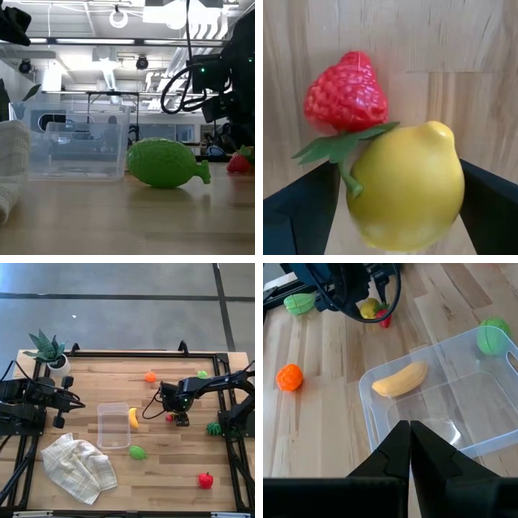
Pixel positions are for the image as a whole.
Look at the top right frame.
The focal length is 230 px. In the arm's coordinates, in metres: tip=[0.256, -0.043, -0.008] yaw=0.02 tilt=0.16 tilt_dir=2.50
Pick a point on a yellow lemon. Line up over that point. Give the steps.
Yellow lemon: at (405, 186)
Going straight down, the gripper lands at: (397, 166)
Gap right in the image ≈ 0.003 m
Gap up in the image ≈ 0.008 m (measured in the arm's xy plane; from this camera angle, the point appears below the landing spot)
Image right, in the arm's axes = (cos(yaw), sin(yaw)) = (cos(0.02), sin(0.02)) = (1.000, 0.020)
Image up, in the arm's axes = (-sin(yaw), cos(yaw)) = (-0.020, 1.000)
Move = gap right × image right + gap up × image up = 0.003 × (1.000, 0.020) + 0.008 × (-0.020, 1.000) = (0.003, 0.008) m
New position = tip + move = (0.256, -0.043) + (0.003, 0.008) = (0.259, -0.035) m
Length of the move = √(0.003² + 0.008²) = 0.009 m
Lined up before the move (within 0.02 m)? 0.009 < 0.02, so yes
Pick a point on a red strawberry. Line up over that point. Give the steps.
Red strawberry: at (345, 94)
Going straight down, the gripper lands at: (397, 166)
Gap right in the image ≈ -0.018 m
Gap up in the image ≈ 0.036 m
Image right, in the arm's axes = (cos(yaw), sin(yaw)) = (cos(0.02), sin(0.02)) = (1.000, 0.020)
Image up, in the arm's axes = (-sin(yaw), cos(yaw)) = (-0.020, 1.000)
Move = gap right × image right + gap up × image up = -0.018 × (1.000, 0.020) + 0.036 × (-0.020, 1.000) = (-0.019, 0.036) m
New position = tip + move = (0.256, -0.043) + (-0.019, 0.036) = (0.237, -0.007) m
Length of the move = √((-0.019)² + 0.036²) = 0.041 m
Lined up before the move (within 0.02 m)? 0.041 ≥ 0.02, so no
